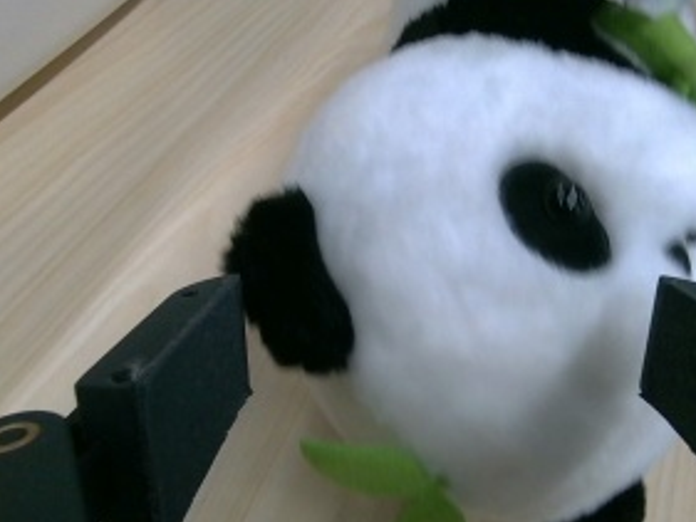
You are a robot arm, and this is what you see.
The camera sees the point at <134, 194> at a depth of 9 in.
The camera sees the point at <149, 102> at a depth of 10 in.
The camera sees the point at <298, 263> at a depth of 4 in.
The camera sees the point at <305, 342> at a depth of 4 in.
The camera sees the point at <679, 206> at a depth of 4 in.
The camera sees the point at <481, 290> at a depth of 4 in.
